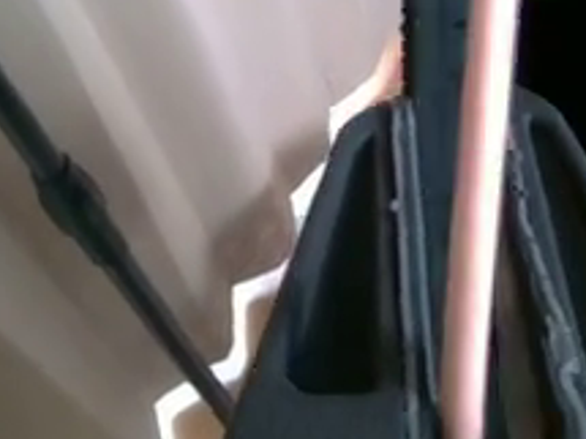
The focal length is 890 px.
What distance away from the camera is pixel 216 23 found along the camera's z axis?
1.13 metres

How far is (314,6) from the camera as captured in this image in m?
1.37

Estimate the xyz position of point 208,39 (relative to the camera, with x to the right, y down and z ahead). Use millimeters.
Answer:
(-103, -226, 1117)

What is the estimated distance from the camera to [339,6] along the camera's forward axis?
4.749 ft

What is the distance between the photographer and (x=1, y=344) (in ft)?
3.02

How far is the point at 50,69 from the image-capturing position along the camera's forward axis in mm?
876

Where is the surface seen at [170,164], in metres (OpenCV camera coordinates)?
(-0.149, -0.069, 1.121)

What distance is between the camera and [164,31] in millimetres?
1026

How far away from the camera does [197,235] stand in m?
1.24

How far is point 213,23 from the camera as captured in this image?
1.12m

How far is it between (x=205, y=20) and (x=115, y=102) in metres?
0.18

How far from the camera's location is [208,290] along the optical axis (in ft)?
4.30

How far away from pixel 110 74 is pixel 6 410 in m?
0.36

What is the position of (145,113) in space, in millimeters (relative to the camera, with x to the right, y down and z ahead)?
(-167, -124, 1040)
